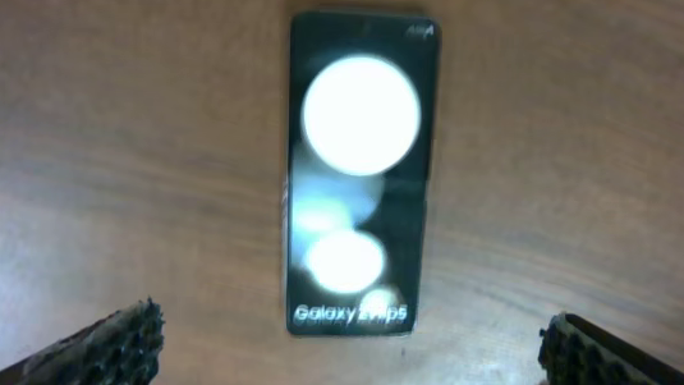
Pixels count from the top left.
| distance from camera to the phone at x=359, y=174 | 21.2 centimeters |
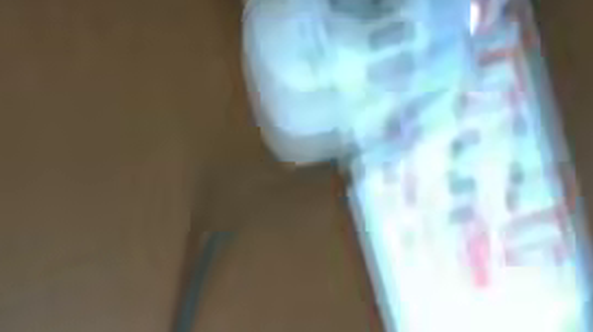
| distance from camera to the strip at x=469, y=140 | 23.7 centimeters |
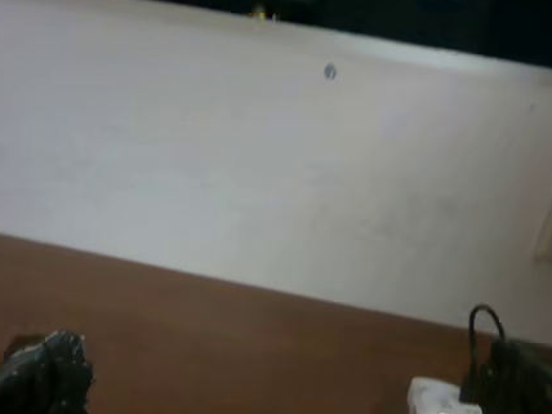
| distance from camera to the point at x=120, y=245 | 66.6 centimeters |
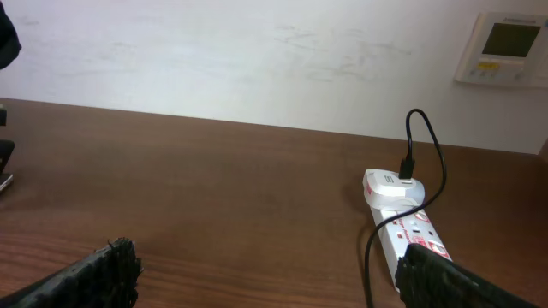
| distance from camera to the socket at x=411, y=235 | 31.7 centimeters |
